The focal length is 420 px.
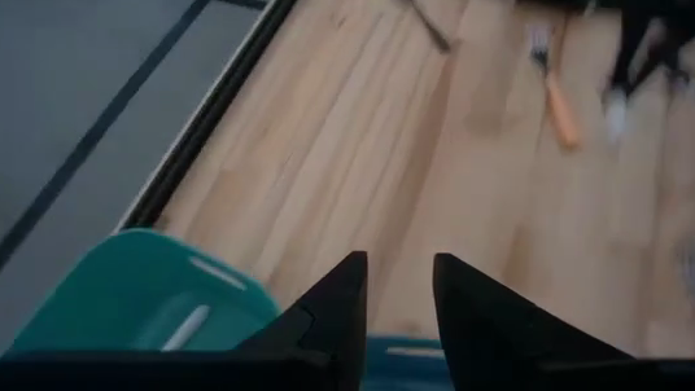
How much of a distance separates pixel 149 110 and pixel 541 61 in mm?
1587

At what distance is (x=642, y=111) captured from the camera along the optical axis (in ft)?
1.650

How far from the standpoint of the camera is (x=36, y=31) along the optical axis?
2026 mm

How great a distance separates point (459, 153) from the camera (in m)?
0.498

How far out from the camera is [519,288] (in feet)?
1.366

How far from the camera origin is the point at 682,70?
528 millimetres

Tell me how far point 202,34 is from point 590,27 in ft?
5.694

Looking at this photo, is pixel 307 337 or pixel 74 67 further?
pixel 74 67

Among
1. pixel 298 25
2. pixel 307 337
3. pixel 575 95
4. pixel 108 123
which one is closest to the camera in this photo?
pixel 307 337

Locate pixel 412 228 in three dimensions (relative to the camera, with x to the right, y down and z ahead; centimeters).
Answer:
(7.2, 3.6, 45.8)

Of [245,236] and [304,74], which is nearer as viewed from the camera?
[245,236]

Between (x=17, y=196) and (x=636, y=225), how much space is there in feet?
6.226

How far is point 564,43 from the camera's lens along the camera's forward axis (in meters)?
0.567

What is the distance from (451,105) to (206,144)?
31.4 cm

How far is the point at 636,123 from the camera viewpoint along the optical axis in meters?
0.496

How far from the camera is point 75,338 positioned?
14.22 inches

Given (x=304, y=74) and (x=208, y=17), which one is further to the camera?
(x=208, y=17)

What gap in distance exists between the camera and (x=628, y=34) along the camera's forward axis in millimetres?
266

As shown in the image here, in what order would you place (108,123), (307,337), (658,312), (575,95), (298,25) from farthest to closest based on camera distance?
(108,123)
(298,25)
(575,95)
(658,312)
(307,337)

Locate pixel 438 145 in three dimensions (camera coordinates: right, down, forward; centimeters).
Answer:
(11.1, -6.0, 50.6)

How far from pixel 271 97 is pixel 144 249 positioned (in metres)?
0.276

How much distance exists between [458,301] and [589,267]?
0.409m

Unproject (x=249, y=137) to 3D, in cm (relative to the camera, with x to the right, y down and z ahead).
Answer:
(-12.2, -7.2, 53.6)
